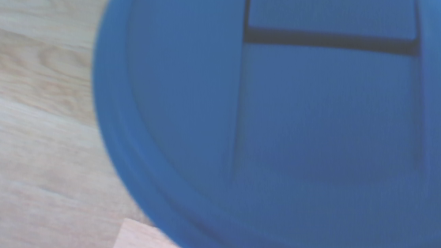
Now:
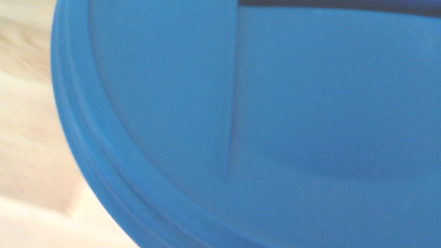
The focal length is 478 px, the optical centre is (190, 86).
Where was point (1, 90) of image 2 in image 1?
[13, 125]
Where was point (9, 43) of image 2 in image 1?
[24, 67]
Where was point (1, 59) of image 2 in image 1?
[13, 86]
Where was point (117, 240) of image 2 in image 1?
out of view
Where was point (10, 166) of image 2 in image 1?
[22, 222]
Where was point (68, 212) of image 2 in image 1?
out of view
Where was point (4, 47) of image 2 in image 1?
[17, 72]
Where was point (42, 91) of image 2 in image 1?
[61, 127]
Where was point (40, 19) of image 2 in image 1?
[61, 36]
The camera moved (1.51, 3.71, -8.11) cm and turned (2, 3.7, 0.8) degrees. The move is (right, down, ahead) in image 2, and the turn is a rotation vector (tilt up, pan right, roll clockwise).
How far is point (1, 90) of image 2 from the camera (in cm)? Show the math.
In image 1: (13, 125)
Lens distortion: small
Without the rotation = (13, 125) rotated by (-2, -3.7, -0.8) degrees = (-23, 146)
Parallax in y = 146 - 90 = 56 px
Pixels from centre = 146 - 86 = 60 px
Depth = (focal length * move down - pixels from centre * move ahead) / parallax = (478 * 3.71 - 60 * (-8.11)) / 56 = (1773.38 - (-486.6)) / 56 = 2259.98 / 56 = 40.4 cm
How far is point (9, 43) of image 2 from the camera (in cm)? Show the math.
In image 1: (24, 67)
Lens distortion: small
Without the rotation = (24, 67) rotated by (-2, -3.7, -0.8) degrees = (-11, 86)
Parallax in y = 86 - 43 = 43 px
Pixels from centre = 86 - 86 = 0 px
Depth = (focal length * move down - pixels from centre * move ahead) / parallax = (478 * 3.71 - 0 * (-8.11)) / 43 = (1773.38 - 0) / 43 = 1773.38 / 43 = 41.2 cm
